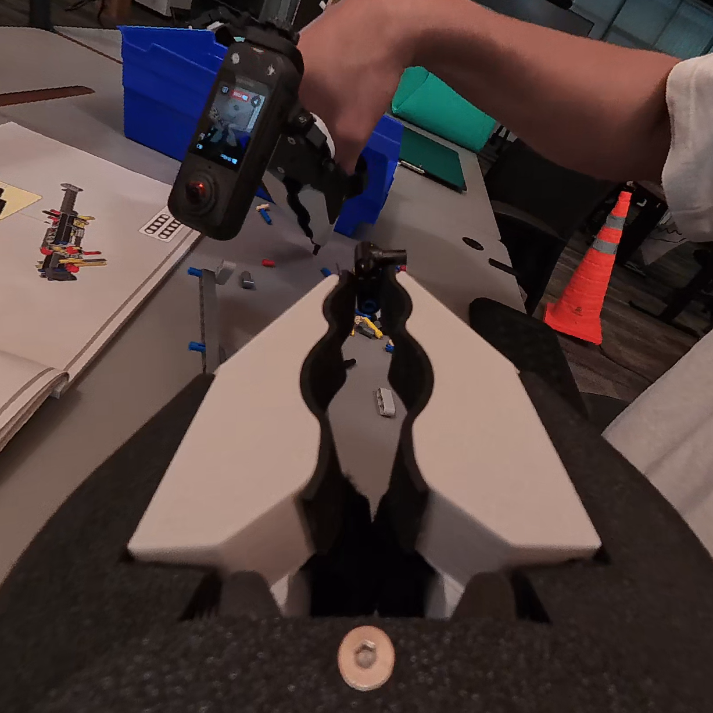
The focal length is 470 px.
**Question:** Quick check: how far is the spot at pixel (416, 25) from the long grey beam near (207, 318)? In millimetres, please.
**Answer:** 234mm

**Question:** How far into the scene is the spot at pixel (176, 548), counting from the camera? In millimetres, please.
**Answer:** 67mm

**Question:** Determine whether the spot at pixel (416, 25) or the spot at pixel (373, 536) is closer to the camera.
**Answer:** The spot at pixel (373, 536)

**Question:** Give the depth of the long grey beam near (207, 318) relative to the camera. In millimetres, please.
**Answer:** 280mm

**Question:** What's the distance to the spot at pixel (214, 590) from the camera position? In millimetres, please.
**Answer:** 63mm

